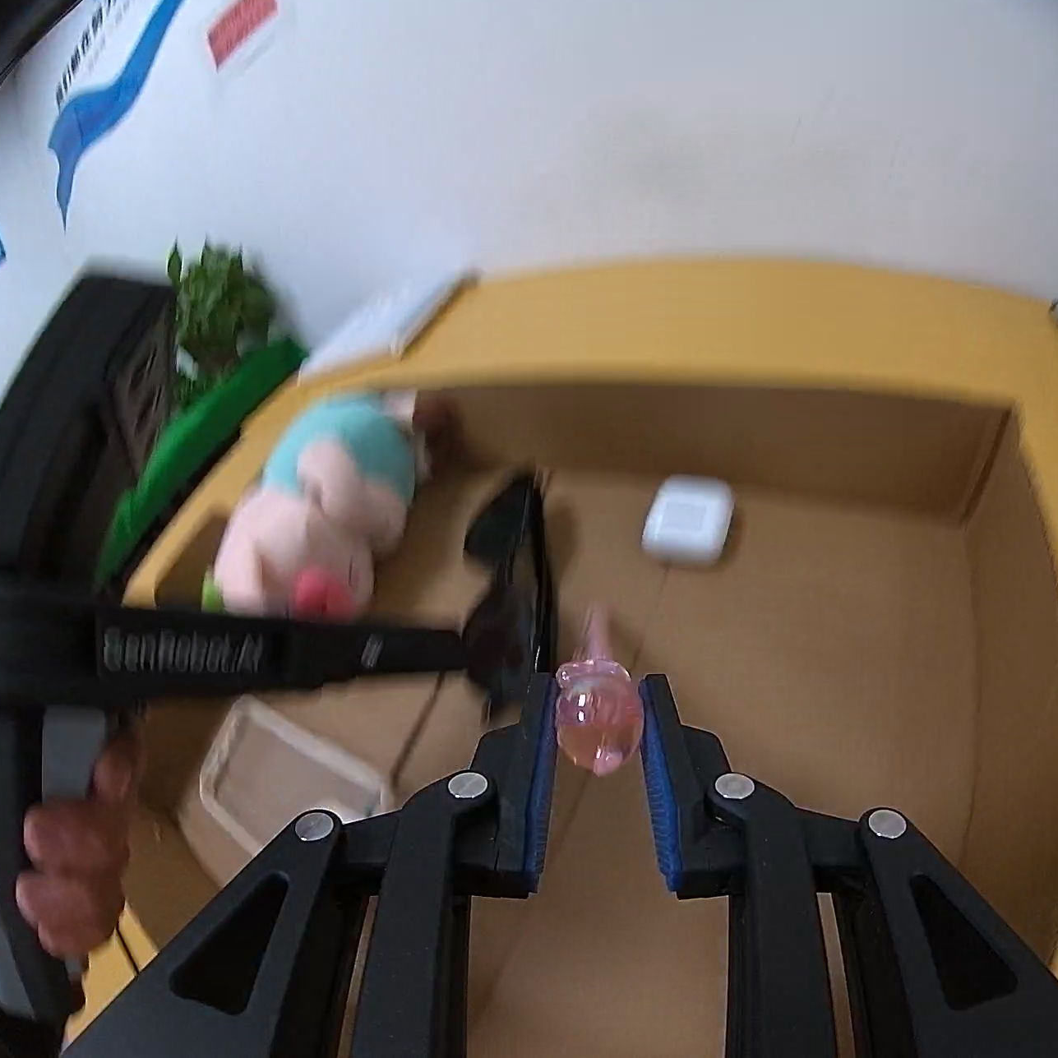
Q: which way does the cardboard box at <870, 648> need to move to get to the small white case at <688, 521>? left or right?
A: left
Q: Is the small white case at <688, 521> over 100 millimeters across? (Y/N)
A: N
